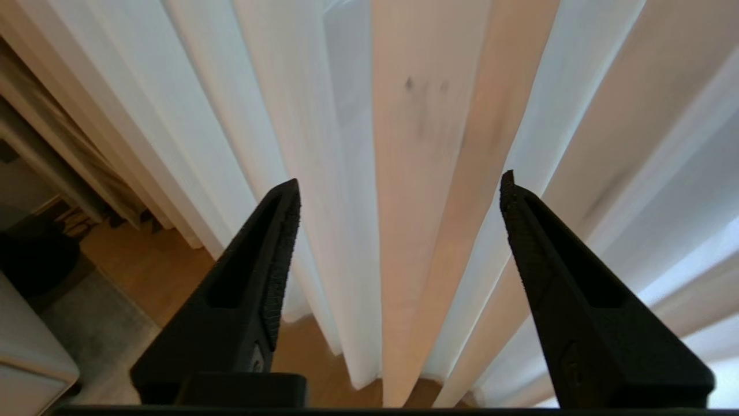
### Which is farther from the spot the photo was taken from, the surface at [310, 329] or the surface at [22, 37]?
the surface at [310, 329]

### what depth is the surface at [67, 371] at
Roughly is fine.
about 1032 millimetres

### Tell me if the surface at [297, 364] is nearer to the camera than 2300 millimetres. Write 1 for yes and 0 for no.
1

### depth of the surface at [78, 277]
Roughly is fine.
about 1412 millimetres

### Tell me how far it is between the surface at [297, 364] and the surface at [78, 277]. Roughly is fine.
about 931 millimetres

